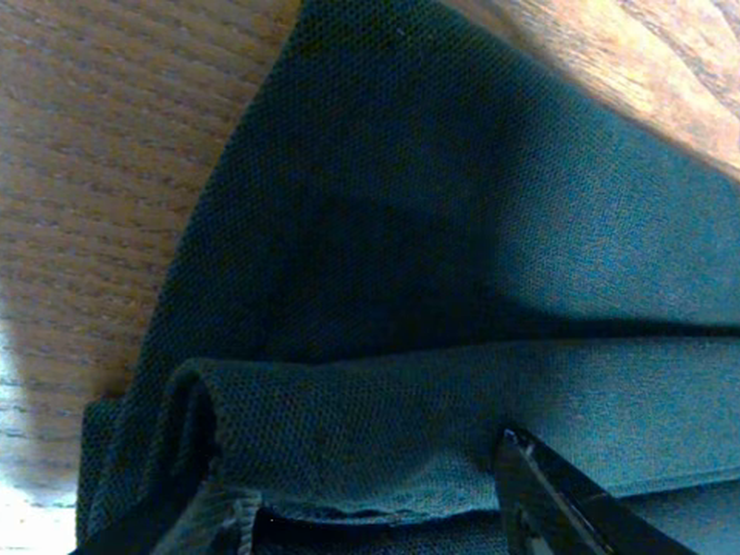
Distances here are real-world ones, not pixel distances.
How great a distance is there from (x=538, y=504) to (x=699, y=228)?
97 mm

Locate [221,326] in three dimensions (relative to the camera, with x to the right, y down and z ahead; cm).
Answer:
(-2.5, 0.8, 8.5)

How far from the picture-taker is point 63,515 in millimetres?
92

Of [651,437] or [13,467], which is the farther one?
[651,437]

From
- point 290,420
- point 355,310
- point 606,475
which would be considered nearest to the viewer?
point 290,420

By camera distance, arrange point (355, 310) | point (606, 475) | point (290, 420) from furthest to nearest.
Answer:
point (606, 475) > point (355, 310) > point (290, 420)

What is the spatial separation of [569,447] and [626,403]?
2.0cm

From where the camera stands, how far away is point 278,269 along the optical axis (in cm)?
8.9

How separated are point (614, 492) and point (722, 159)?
92mm

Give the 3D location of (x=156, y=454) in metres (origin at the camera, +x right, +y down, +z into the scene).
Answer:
(-0.033, 0.027, 0.077)

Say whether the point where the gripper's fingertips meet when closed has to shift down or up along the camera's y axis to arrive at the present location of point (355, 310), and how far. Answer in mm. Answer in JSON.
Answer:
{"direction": "up", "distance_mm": 28}

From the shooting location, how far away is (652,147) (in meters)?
0.12

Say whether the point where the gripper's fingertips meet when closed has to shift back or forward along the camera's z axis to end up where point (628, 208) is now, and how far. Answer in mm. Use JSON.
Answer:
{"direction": "forward", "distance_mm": 23}

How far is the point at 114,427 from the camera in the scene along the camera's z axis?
8.3cm

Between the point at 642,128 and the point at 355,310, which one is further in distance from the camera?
the point at 642,128

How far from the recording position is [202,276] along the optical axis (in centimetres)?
8.3

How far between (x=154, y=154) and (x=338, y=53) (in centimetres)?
3.5

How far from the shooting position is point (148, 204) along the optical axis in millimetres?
84

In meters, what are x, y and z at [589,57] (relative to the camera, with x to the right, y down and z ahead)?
(0.048, -0.048, 0.109)

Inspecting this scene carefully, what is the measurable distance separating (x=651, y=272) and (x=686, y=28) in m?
0.06

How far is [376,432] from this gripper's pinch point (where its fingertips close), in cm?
1.4

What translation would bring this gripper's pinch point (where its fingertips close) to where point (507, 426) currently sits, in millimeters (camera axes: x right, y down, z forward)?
(27, -5, 3)

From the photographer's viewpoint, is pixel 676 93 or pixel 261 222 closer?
pixel 261 222

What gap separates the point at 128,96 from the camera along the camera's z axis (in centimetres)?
7.9

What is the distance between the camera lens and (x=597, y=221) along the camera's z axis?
11.5 cm

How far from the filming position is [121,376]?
8.9 cm
